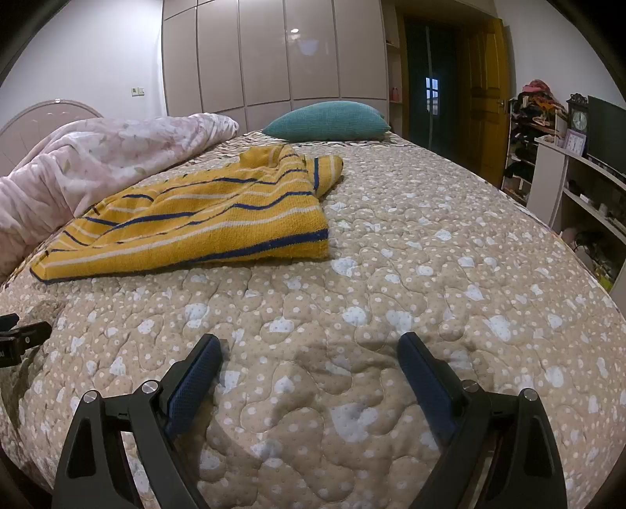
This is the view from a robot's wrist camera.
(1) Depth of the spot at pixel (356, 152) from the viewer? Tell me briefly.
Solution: The depth is 0.459m.
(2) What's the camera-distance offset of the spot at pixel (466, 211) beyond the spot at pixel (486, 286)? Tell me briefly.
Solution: By about 0.081m.
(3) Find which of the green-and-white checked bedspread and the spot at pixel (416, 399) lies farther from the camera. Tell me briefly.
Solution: The camera can't see the green-and-white checked bedspread from here.
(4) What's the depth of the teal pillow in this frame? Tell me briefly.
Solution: Depth: 0.646m.
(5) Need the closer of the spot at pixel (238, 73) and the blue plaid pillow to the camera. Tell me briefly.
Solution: I can't find the blue plaid pillow in this picture.
